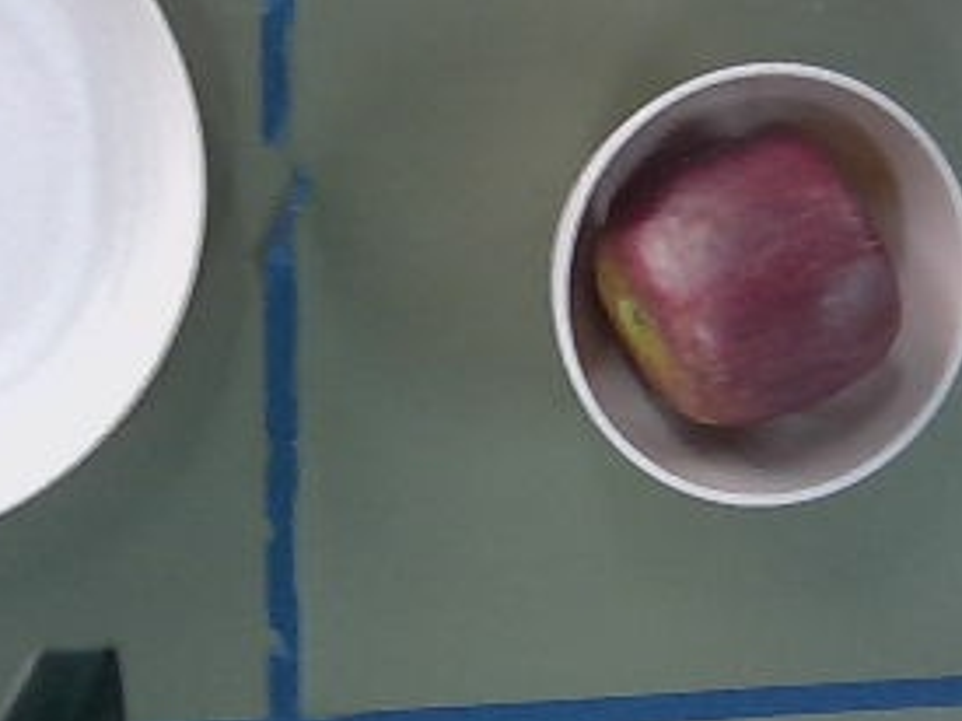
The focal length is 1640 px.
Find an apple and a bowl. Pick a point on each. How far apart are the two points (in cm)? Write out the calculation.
Apple: pixel (750, 292), depth ~ 42.9 cm
Bowl: pixel (788, 460), depth ~ 46.0 cm
Offset in the image plane ~ 5.0 cm
Depth offset = 46.0 - 42.9 = 3.1 cm
Distance = sqrt(offset in the image plane**2 + depth offset**2) = sqrt(5.0**2 + 3.1**2) = 5.9 cm
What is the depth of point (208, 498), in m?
0.473
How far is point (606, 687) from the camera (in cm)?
50.7
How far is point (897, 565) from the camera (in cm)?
52.0
